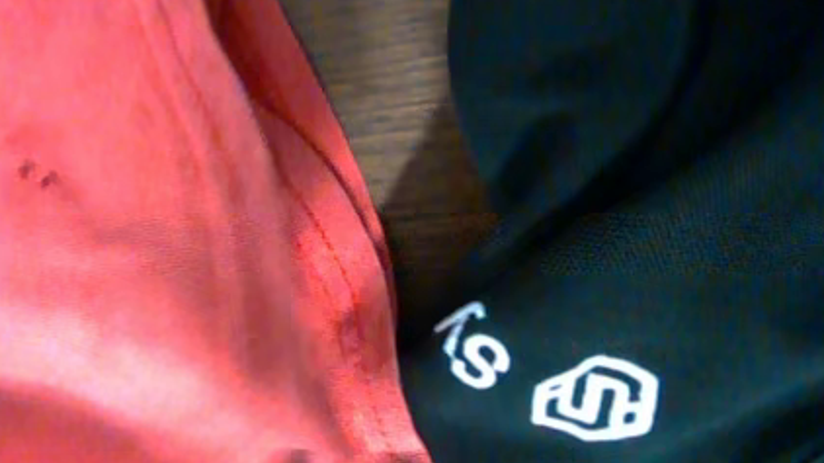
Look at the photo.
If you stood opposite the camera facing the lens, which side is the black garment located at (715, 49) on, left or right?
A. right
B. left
B.

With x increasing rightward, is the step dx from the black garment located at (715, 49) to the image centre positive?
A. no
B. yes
A.

